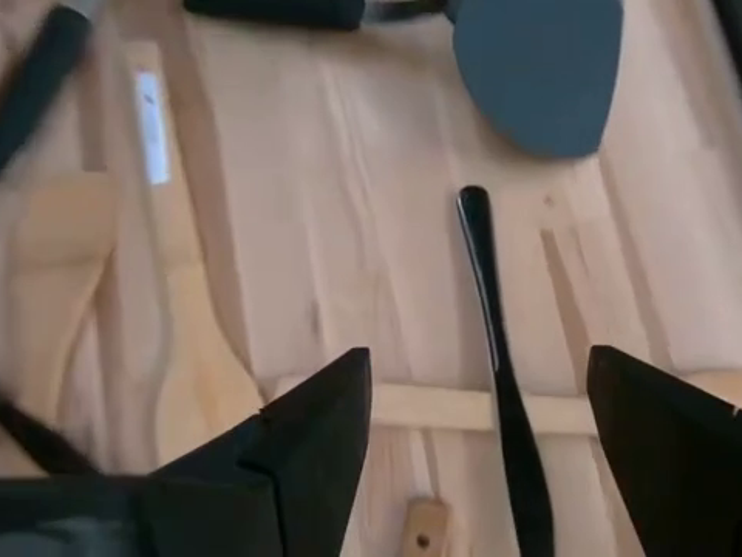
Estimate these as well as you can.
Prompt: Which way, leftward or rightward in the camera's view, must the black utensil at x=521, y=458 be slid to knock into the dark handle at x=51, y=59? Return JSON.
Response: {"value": "leftward"}

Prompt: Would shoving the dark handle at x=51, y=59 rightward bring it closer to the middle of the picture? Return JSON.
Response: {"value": "yes"}

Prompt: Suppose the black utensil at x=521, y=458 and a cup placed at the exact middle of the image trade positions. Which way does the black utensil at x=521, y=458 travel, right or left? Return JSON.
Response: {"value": "left"}

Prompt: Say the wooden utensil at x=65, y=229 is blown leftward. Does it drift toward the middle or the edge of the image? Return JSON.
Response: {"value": "the edge"}

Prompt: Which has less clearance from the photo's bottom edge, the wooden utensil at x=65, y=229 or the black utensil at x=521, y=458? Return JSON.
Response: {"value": "the black utensil"}

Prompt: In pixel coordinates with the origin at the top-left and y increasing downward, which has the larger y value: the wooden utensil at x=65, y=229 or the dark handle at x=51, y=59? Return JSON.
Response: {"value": "the wooden utensil"}

